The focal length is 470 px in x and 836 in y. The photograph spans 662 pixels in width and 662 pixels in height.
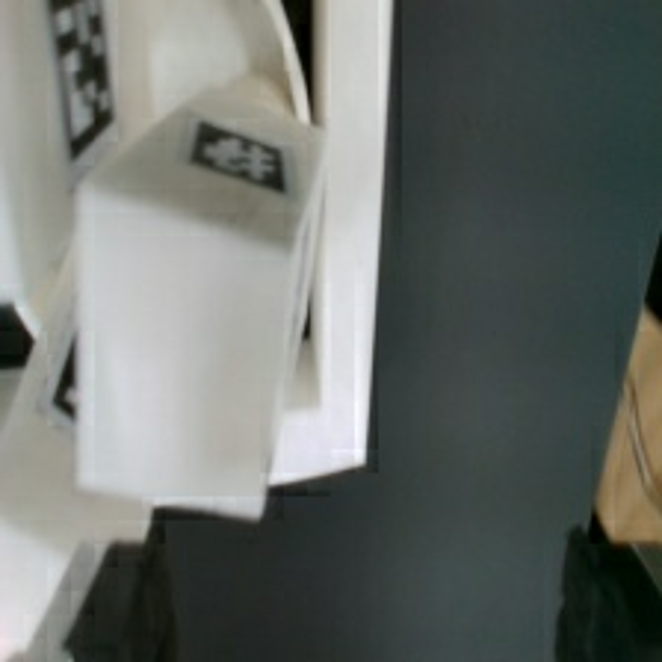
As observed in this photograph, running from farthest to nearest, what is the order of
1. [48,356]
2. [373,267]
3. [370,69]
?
[373,267], [370,69], [48,356]

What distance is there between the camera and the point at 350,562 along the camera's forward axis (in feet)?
0.833

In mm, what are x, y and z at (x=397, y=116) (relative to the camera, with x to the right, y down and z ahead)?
(25, -47, 186)

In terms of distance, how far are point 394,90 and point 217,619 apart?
0.571ft

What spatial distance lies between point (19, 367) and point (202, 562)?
0.095 m

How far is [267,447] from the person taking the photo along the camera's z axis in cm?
9.5

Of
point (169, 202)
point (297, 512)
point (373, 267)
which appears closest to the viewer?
point (169, 202)

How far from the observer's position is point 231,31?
0.525 feet

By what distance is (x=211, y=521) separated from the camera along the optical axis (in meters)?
0.226

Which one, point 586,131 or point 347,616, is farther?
point 347,616

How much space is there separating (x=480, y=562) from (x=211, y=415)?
0.227 metres

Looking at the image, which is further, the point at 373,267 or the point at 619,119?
the point at 619,119

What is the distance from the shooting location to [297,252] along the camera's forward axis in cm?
9.0

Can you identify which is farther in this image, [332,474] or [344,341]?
[332,474]

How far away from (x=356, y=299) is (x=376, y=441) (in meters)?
0.073

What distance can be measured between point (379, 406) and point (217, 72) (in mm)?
115

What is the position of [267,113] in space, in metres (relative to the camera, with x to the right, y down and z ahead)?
(-0.020, -0.035, 0.138)

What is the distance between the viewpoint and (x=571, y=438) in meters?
0.263

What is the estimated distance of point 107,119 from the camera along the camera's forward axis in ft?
0.395

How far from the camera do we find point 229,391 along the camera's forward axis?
0.089 m

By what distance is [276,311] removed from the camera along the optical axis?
0.086m

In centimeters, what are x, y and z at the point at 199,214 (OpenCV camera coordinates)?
(-2.4, -1.1, 8.1)

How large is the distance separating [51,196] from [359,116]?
0.089 meters
